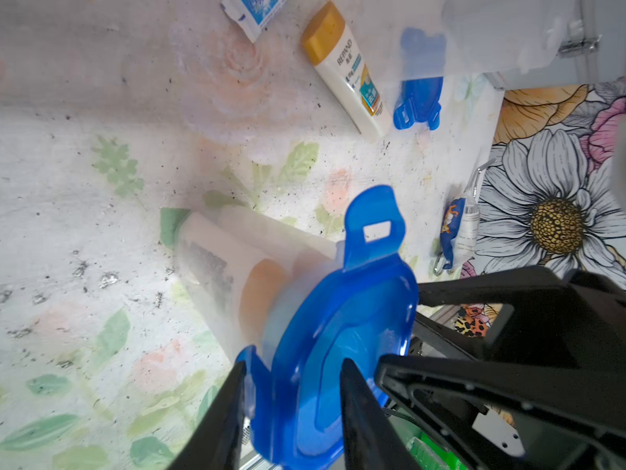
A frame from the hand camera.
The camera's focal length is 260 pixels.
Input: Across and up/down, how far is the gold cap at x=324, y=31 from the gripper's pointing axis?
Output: Right: 0.02 meters and up: 0.12 meters
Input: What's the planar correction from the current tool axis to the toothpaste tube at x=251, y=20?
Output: Left: 0.03 meters and up: 0.13 meters
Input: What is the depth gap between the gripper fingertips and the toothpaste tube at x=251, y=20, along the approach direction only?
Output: 0.16 meters
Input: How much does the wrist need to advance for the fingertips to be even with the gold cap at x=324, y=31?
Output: 0.18 meters
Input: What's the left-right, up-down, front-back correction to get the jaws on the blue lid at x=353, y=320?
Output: Right: 0.02 meters, up: 0.02 meters and forward: 0.01 meters
